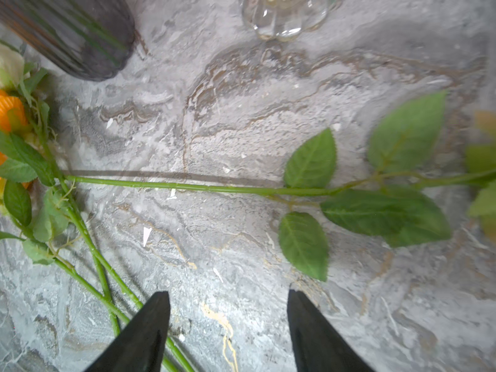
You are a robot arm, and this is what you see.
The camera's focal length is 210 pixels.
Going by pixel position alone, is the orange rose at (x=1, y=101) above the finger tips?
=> Yes.
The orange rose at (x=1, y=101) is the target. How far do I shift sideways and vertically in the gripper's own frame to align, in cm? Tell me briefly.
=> Move 27 centimetres left and 6 centimetres up.
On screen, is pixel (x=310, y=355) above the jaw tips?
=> No.
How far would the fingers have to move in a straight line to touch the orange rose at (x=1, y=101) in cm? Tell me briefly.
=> 34 centimetres away.
